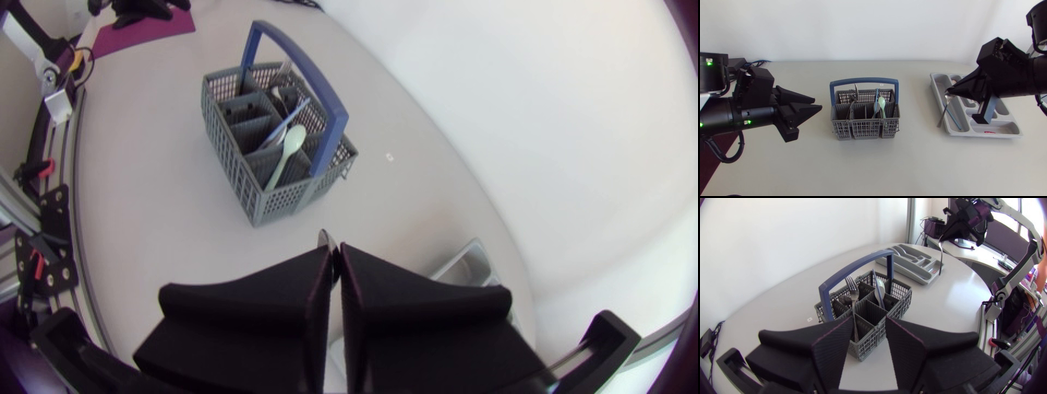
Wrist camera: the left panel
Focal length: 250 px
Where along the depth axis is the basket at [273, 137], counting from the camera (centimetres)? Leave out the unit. 30.6
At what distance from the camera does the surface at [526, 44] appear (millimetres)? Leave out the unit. 412
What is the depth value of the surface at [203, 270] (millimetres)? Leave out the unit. 288
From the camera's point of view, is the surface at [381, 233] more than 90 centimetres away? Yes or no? no
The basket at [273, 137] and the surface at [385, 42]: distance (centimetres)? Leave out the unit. 65.5
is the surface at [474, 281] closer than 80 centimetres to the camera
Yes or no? yes
